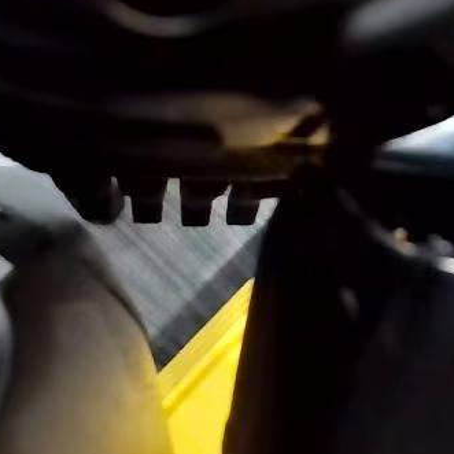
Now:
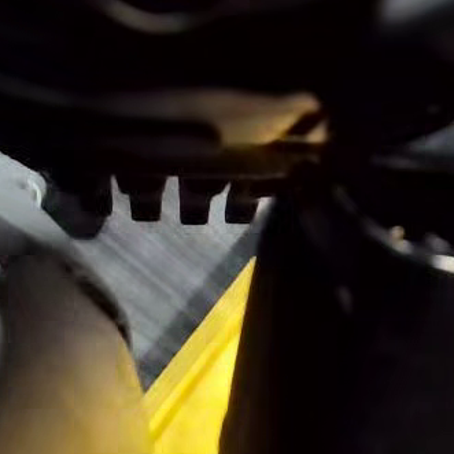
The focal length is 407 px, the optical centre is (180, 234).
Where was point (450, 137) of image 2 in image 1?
moved
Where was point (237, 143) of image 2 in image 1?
on the gripper
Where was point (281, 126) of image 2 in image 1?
on the gripper
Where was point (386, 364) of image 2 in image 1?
on the gripper
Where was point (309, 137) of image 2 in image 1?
on the gripper
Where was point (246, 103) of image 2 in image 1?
on the gripper
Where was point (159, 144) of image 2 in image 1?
on the gripper
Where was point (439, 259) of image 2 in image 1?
on the gripper
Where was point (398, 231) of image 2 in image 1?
on the gripper
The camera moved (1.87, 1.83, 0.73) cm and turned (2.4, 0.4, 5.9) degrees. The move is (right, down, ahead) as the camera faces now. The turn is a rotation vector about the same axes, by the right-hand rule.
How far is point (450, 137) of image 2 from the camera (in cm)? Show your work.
In image 1: it moved, so can't triangulate
Depth by eye ≈ 5.3 cm
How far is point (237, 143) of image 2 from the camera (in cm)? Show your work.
In image 1: it moves with the camera, so can't triangulate
Depth by eye ≈ 6.1 cm
